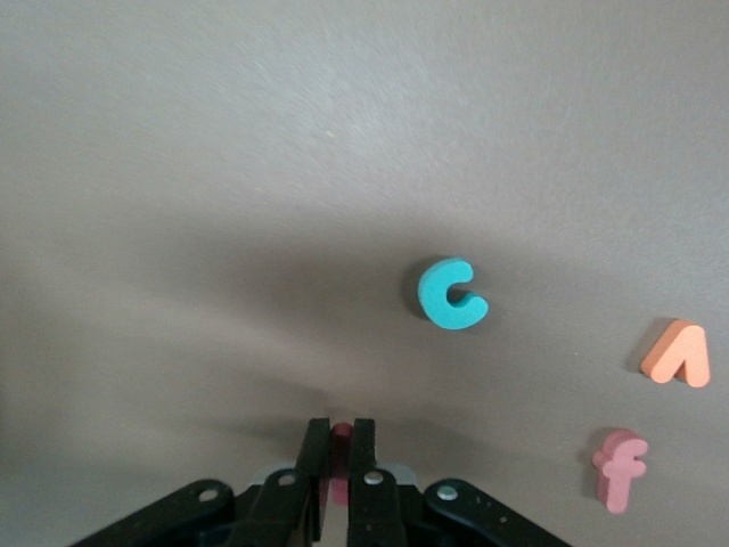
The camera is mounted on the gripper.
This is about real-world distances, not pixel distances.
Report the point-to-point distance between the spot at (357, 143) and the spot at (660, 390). The straight-line distance between the spot at (357, 143) and the spot at (660, 390) is 15.1 cm.
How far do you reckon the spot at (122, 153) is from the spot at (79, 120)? As the crow flies, the spot at (122, 153) to the spot at (79, 120) is 1.7 cm.
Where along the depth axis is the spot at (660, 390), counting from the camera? The camera sees the spot at (660, 390) at a depth of 17.3 cm.
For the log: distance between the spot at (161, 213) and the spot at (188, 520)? Taking depth into account, the spot at (161, 213) and the spot at (188, 520) are 10.1 cm apart.
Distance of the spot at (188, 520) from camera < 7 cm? No
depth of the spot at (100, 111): Looking through the camera, the spot at (100, 111) is about 14.8 cm away.
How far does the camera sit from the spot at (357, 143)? The distance from the camera to the spot at (357, 143) comes out to 15.2 cm.
